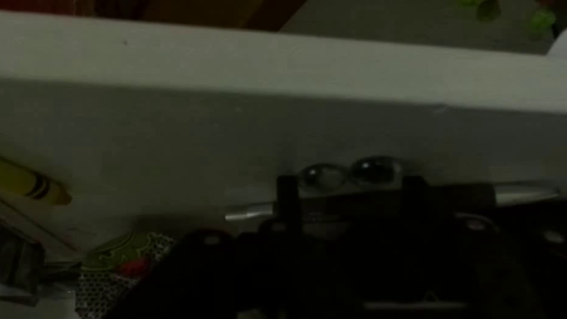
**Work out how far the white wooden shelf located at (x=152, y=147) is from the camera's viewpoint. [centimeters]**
14 cm

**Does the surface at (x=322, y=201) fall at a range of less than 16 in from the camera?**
yes

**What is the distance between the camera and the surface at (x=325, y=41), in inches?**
5 in

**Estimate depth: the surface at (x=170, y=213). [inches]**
8 in

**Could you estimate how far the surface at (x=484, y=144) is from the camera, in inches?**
6 in

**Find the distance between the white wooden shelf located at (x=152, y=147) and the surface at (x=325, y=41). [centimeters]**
6 cm

